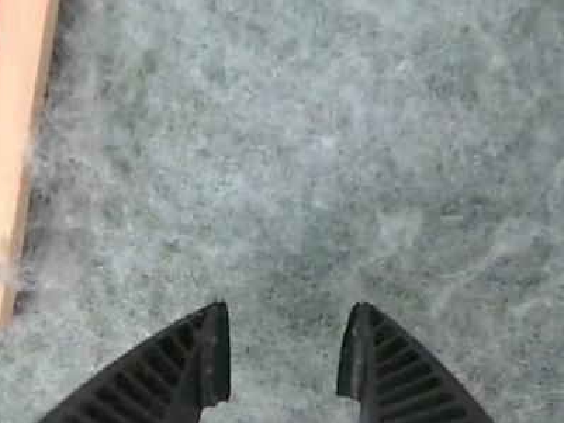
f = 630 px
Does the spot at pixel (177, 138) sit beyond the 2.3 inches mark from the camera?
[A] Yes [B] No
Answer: [A]
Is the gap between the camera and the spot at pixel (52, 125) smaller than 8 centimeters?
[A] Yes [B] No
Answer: [B]
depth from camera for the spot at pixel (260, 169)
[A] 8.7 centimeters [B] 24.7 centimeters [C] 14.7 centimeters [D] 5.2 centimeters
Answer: [C]
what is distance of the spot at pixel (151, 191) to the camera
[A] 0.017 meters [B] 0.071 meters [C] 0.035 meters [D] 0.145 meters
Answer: [D]
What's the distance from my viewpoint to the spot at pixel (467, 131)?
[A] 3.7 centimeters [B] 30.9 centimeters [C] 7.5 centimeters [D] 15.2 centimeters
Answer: [D]
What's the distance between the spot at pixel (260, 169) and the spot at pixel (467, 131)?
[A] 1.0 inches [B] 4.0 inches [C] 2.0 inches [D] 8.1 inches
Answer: [C]
